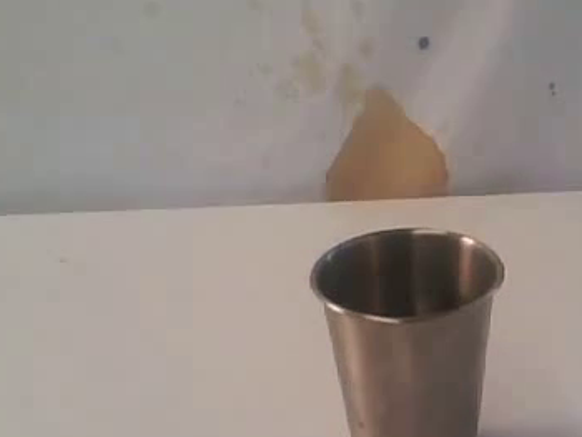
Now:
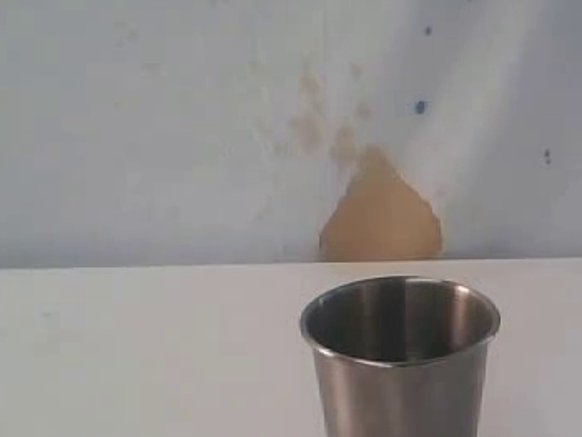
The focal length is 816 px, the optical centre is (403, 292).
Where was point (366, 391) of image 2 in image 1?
[376, 345]
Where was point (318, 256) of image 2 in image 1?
[325, 196]
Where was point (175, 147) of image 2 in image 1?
[178, 90]
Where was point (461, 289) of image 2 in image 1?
[466, 241]
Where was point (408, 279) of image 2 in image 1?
[414, 231]
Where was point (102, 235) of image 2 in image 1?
[111, 180]
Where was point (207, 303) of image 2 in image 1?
[218, 247]
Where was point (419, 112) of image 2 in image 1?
[423, 47]
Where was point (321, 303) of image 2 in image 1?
[330, 258]
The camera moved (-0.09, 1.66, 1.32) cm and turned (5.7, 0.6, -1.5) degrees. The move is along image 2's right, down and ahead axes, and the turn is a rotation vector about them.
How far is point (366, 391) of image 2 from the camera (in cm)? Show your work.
Same point in image 1: (376, 345)
Lens distortion: small
Corrected for the turn = (376, 345) rotated by (-5.7, -0.6, 1.5) degrees = (365, 427)
Parallax in y = 427 - 391 = 36 px
Pixels from centre = 427 - 292 = 135 px
Depth = (focal length × move down - pixels from centre × move ahead) / parallax = (816 × 1.66 - 135 × 1.32) / 36 = (1354.56 - 178.2) / 36 = 1176.36 / 36 = 32.7 cm
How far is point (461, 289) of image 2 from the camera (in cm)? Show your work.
Same point in image 1: (466, 241)
Lens distortion: small
Corrected for the turn = (466, 241) rotated by (-5.7, -0.6, 1.5) degrees = (458, 324)
Parallax in y = 324 - 289 = 35 px
Pixels from centre = 324 - 292 = 32 px
Depth = (focal length × move down - pixels from centre × move ahead) / parallax = (816 × 1.66 - 32 × 1.32) / 35 = (1354.56 - 42.24) / 35 = 1312.32 / 35 = 37.5 cm
